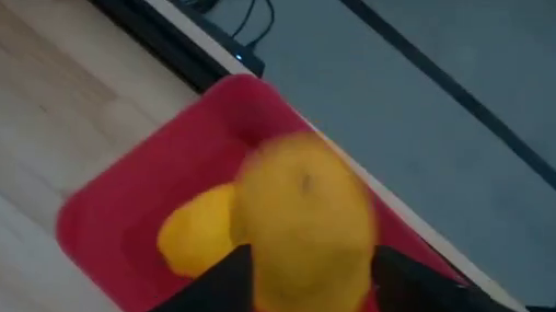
Question: How far apart sideways are the gripper tips and the yellow lemon at (303,206), and in what direction? Use a full sentence.
Answer: Measured left/right from the fingertips, the yellow lemon at (303,206) sits 0.4 centimeters to the left.

Question: How much more must the gripper move forward for its fingers to be level with the yellow lemon at (303,206)? Use a full sentence.
Answer: Along the gripper's pointing direction, the yellow lemon at (303,206) lies ahead of the fingertips by 1.9 centimeters.

